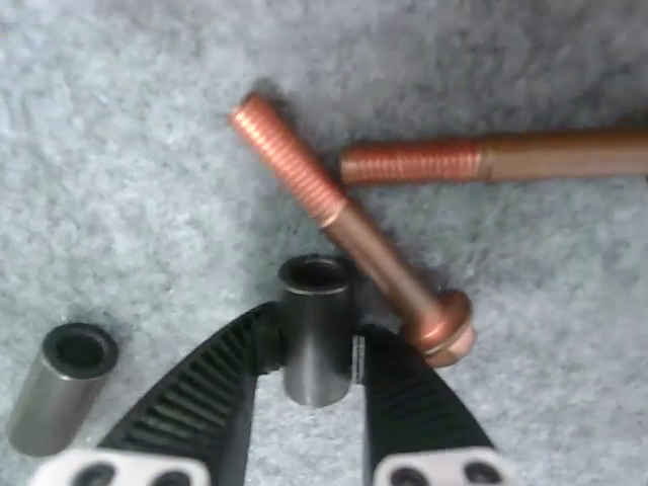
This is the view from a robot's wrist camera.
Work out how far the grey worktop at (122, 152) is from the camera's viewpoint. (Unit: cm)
That's 9.9cm.
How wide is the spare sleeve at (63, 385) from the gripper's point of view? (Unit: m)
0.018m or so.
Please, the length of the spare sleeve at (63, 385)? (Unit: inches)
I'd say 1.5in.
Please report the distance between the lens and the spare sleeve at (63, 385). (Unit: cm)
The spare sleeve at (63, 385) sits about 10.7cm away.
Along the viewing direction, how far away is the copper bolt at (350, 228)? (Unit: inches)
Maybe 3.9in.
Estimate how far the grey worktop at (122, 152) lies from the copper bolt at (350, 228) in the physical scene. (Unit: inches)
Best guess: 2.1in.
